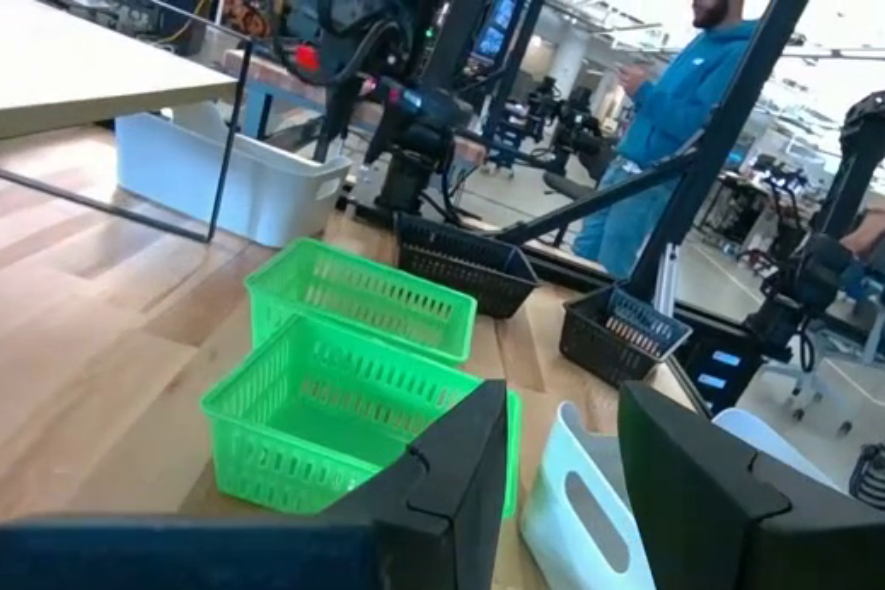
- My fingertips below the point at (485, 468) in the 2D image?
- No.
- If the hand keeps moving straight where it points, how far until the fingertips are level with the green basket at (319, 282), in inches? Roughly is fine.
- About 13 in.
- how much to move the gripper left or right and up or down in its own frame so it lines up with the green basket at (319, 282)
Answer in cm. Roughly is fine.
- It's 18 cm to the left and 8 cm down in the gripper's frame.
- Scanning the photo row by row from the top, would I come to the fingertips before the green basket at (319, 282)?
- No.
